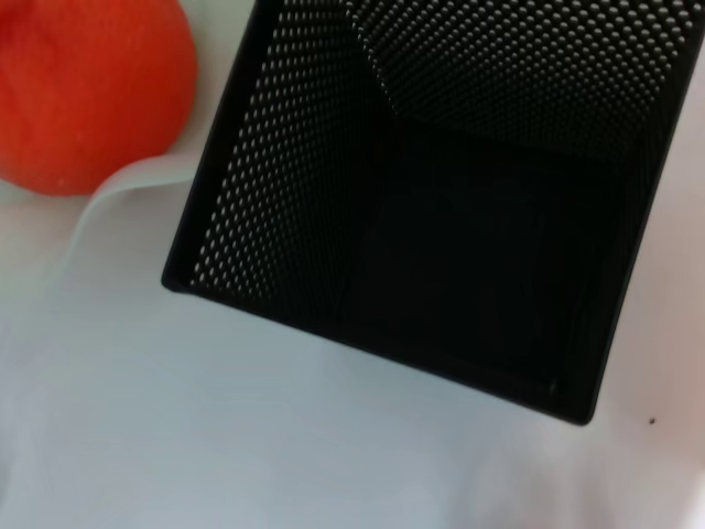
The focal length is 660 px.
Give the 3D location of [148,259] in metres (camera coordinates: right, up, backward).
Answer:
(-0.075, 0.002, -0.238)

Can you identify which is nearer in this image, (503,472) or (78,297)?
(503,472)

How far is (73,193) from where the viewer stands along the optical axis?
22.8 cm

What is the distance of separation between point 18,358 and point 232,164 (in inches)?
6.48

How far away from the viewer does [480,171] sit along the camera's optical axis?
213mm

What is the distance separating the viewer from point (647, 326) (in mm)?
195

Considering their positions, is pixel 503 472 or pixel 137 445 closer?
pixel 503 472

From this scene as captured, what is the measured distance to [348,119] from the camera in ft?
0.572

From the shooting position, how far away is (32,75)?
0.194 meters

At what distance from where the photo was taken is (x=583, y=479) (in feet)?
0.633

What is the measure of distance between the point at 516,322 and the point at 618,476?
5.1 centimetres

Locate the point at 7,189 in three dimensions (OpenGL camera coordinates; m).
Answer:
(-0.134, 0.029, -0.257)

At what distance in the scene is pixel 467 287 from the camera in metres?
0.208

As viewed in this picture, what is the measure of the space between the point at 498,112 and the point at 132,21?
11.1 cm

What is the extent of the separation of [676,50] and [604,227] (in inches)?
2.92

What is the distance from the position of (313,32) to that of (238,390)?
125 mm

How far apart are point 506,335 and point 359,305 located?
0.154 ft

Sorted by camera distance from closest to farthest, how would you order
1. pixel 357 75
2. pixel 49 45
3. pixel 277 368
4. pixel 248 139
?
pixel 248 139
pixel 357 75
pixel 49 45
pixel 277 368

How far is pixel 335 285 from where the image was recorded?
202 millimetres

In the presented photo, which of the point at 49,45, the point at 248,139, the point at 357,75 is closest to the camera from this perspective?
the point at 248,139

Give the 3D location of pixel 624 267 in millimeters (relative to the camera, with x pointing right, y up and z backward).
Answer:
(39, 0, -98)

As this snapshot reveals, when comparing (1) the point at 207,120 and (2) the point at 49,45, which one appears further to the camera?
(1) the point at 207,120

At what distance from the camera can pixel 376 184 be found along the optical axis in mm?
213
